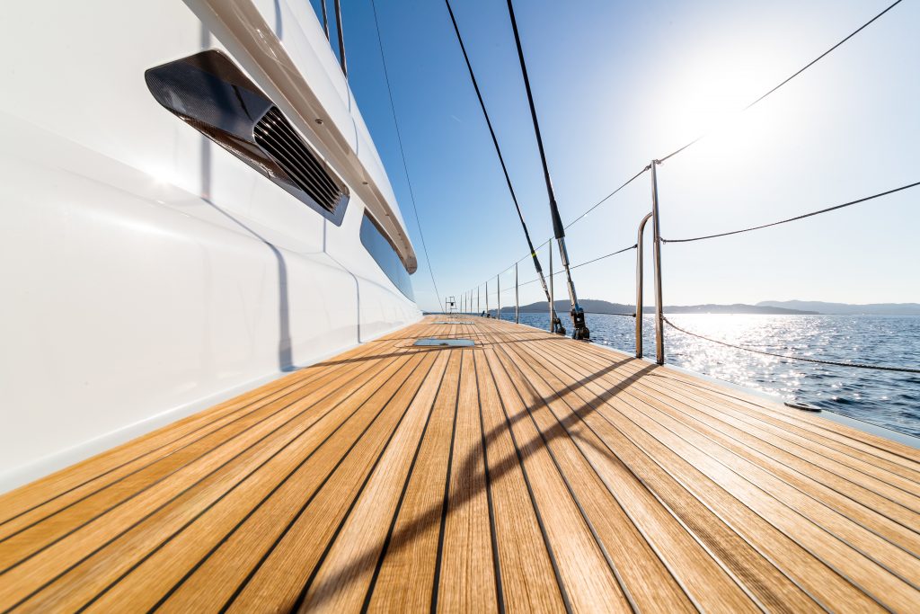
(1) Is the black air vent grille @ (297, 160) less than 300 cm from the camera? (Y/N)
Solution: Y
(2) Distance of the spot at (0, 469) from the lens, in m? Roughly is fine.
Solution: 0.51 m
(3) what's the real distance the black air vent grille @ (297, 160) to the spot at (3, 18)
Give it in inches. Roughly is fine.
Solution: 30 in
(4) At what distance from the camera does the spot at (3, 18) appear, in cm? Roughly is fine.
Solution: 63 cm
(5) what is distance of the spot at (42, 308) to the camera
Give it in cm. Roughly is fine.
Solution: 54 cm
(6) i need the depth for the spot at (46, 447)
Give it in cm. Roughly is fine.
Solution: 54 cm
